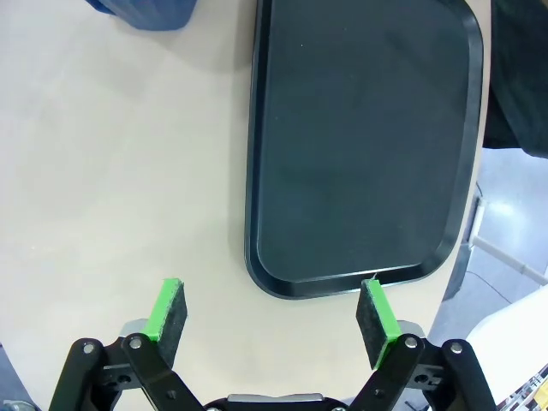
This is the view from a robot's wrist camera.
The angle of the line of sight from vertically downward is 24 deg.
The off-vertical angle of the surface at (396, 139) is 90 deg.
